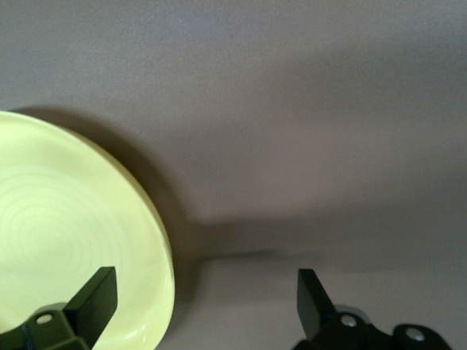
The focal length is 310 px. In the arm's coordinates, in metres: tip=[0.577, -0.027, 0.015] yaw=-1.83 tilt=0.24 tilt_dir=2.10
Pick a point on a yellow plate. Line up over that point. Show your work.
Yellow plate: at (62, 213)
Spot straight below the gripper: (217, 258)
Gap right in the image ≈ -0.095 m
Gap up in the image ≈ 0.023 m
Image right, in the arm's axes = (cos(yaw), sin(yaw)) = (cos(-1.83), sin(-1.83)) = (-0.256, -0.967)
Image up, in the arm's axes = (-sin(yaw), cos(yaw)) = (0.967, -0.256)
Move = gap right × image right + gap up × image up = -0.095 × (-0.256, -0.967) + 0.023 × (0.967, -0.256) = (0.047, 0.086) m
New position = tip + move = (0.577, -0.027) + (0.047, 0.086) = (0.624, 0.059) m
Distance to move = √(0.047² + 0.086²) = 0.098 m
Lined up to begin with (within 0.02 m)? 0.098 ≥ 0.02, so no
